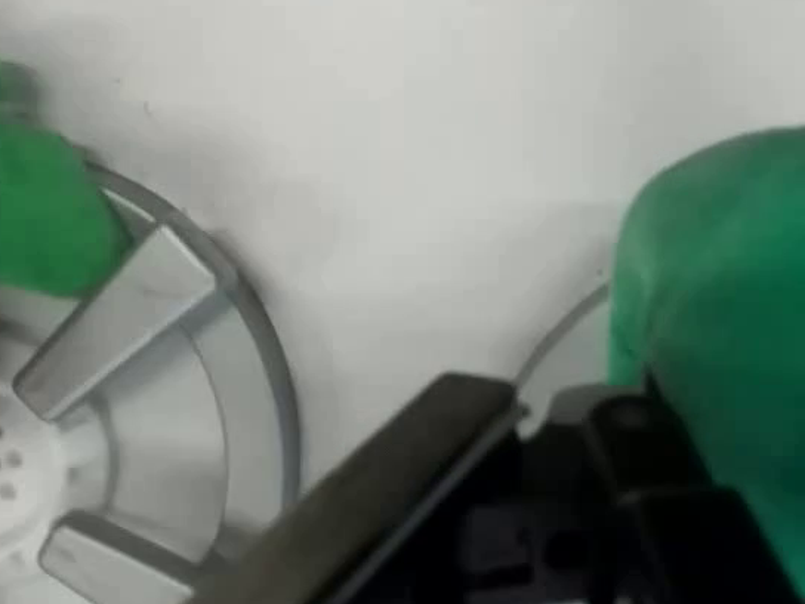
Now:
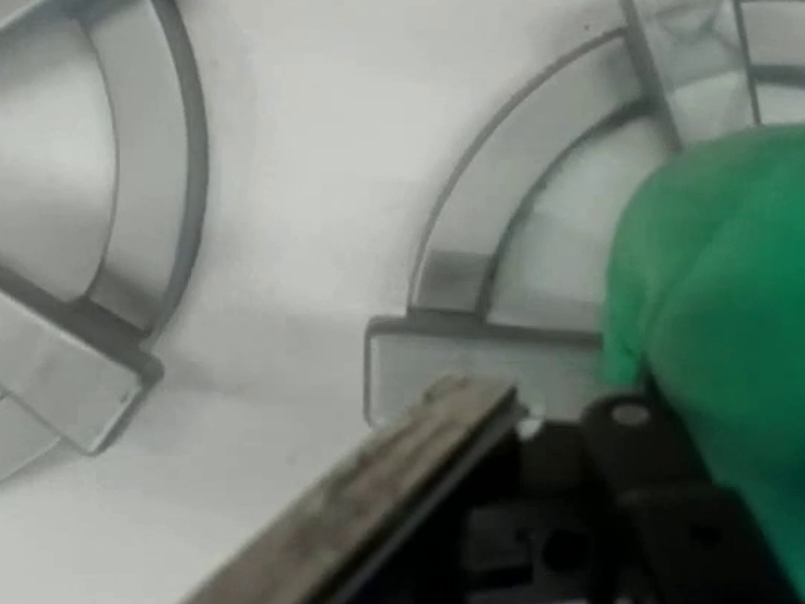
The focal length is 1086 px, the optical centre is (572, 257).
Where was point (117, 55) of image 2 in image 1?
[215, 352]
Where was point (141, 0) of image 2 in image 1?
[230, 310]
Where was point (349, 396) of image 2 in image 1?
hidden
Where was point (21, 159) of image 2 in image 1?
[149, 442]
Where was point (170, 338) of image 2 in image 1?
hidden
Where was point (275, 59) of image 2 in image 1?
[344, 331]
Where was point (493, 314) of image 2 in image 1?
hidden
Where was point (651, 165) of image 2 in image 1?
hidden
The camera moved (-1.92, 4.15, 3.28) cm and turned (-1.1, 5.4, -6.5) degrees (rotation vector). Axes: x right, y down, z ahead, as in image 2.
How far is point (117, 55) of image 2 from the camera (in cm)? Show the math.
In image 1: (215, 352)
Lens distortion: small
With the camera's turn undone = (215, 352) rotated by (1.1, -5.4, 6.5) degrees = (91, 286)
Disparity in y = 286 − 55 = 231 px
Pixels from centre = 286 − 257 = 29 px
Depth = (focal length × move down − pixels from centre × move ahead) ÷ disparity = (1086 × 4.15 − 29 × 3.28) ÷ 231 = (4506.9 − 95.12) ÷ 231 = 4411.78 ÷ 231 = 19.1 cm
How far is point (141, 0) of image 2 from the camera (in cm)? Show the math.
In image 1: (230, 310)
Lens distortion: small
With the camera's turn undone = (230, 310) rotated by (1.1, -5.4, 6.5) degrees = (111, 244)
Disparity in y = 244 − 0 = 244 px
Pixels from centre = 244 − 257 = -13 px
Depth = (focal length × move down − pixels from centre × move ahead) ÷ disparity = (1086 × 4.15 − (-13) × 3.28) ÷ 244 = (4506.9 − (-42.64)) ÷ 244 = 4549.54 ÷ 244 = 18.6 cm
